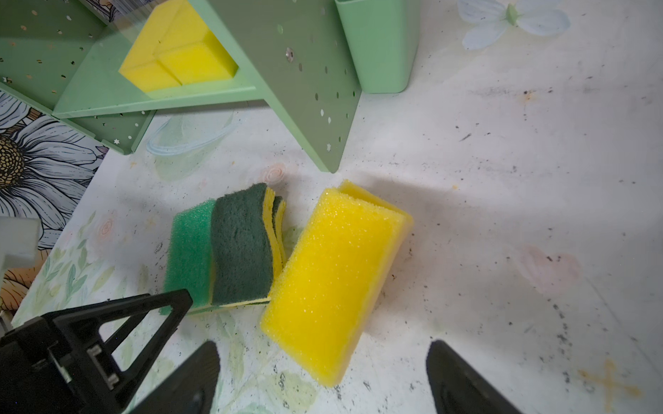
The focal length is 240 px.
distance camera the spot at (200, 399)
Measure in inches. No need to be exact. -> 3 inches.
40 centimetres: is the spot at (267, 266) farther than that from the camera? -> No.
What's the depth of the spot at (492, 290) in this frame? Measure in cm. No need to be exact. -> 19 centimetres.
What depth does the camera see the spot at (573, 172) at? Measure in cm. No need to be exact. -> 20 centimetres.
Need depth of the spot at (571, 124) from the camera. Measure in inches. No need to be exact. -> 8 inches.
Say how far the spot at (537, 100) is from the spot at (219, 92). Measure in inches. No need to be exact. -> 11 inches.
